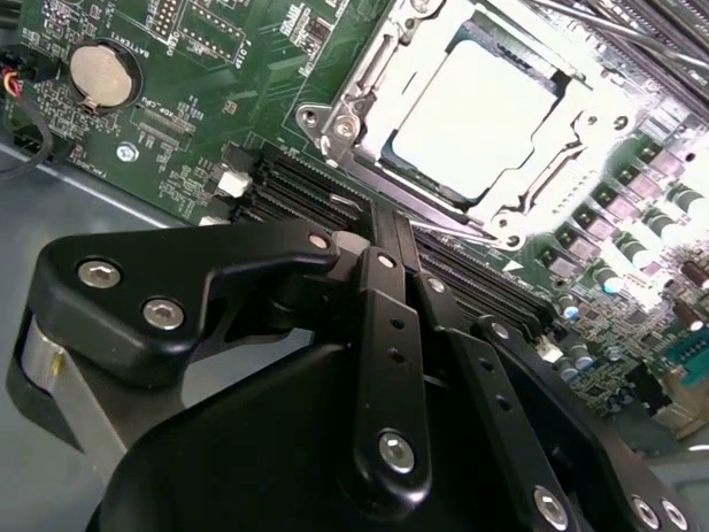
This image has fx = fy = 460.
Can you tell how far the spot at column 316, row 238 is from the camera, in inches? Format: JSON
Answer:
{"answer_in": 4.5}
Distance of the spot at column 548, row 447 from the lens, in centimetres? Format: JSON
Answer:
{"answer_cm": 9.5}
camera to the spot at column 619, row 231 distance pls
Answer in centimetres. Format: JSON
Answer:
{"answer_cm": 18.1}
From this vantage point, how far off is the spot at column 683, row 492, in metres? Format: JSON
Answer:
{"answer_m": 0.175}
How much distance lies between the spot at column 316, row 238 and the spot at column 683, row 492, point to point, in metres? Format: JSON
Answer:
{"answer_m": 0.175}
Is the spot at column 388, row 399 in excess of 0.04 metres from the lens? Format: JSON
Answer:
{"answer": true}
